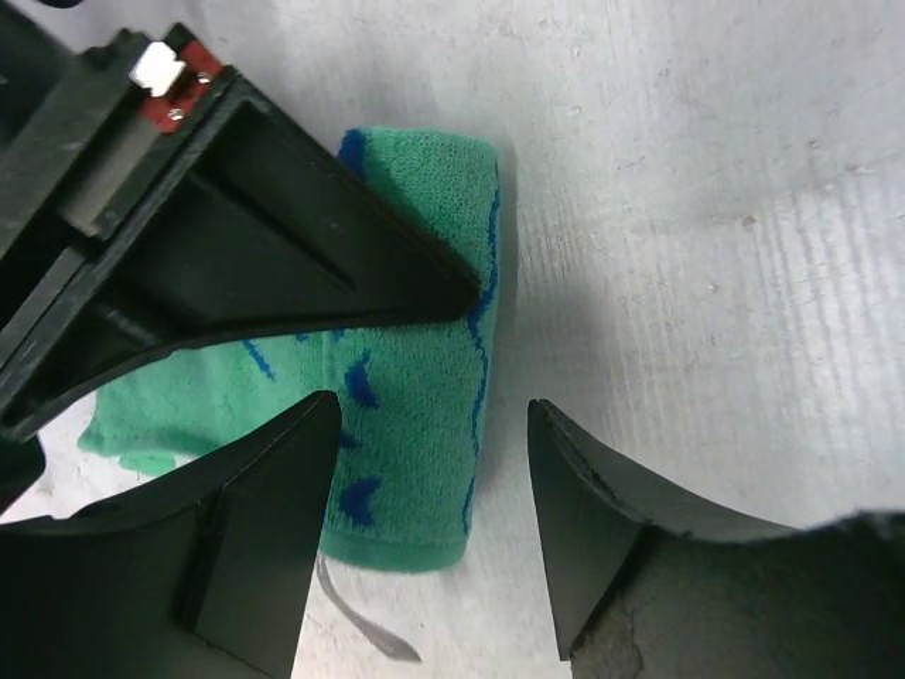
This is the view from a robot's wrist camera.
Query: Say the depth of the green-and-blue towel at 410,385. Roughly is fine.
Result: 6 inches
